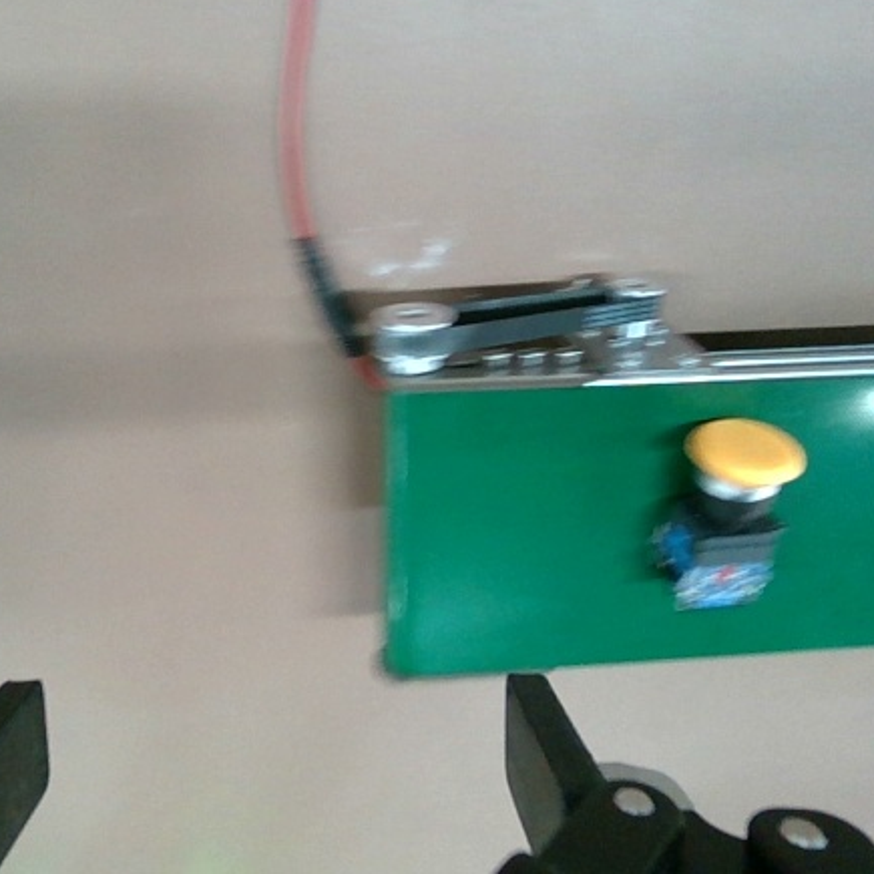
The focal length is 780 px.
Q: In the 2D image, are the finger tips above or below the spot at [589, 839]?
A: The finger tips appear above the spot at [589, 839] in the 2D image.
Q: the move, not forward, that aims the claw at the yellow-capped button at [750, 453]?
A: Correction is 0.179 m right and 0.028 m up.
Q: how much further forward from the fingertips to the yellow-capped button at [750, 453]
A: Something like 0.150 m.
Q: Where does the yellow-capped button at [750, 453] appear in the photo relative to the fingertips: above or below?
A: The yellow-capped button at [750, 453] appears above the fingertips in the photo.
